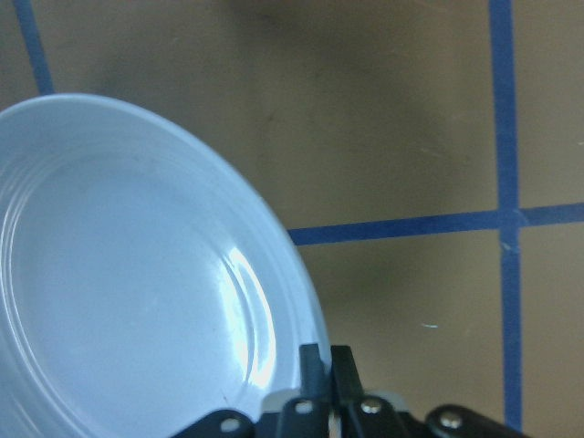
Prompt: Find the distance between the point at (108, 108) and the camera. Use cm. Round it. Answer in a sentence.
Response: It's about 18 centimeters away.

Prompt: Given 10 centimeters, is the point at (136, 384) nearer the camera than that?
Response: no

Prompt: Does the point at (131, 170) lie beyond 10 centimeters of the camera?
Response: yes

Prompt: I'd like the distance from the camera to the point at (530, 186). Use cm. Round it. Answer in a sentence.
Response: I'd estimate 21 centimeters.

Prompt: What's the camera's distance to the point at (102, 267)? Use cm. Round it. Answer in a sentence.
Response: That's 22 centimeters.

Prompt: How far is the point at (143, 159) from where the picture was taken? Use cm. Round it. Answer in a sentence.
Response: I'd say 20 centimeters.

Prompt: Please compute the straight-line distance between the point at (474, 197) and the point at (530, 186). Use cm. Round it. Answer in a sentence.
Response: My estimate is 3 centimeters.

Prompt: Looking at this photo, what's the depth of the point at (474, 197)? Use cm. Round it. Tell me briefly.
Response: About 22 centimeters from the camera.

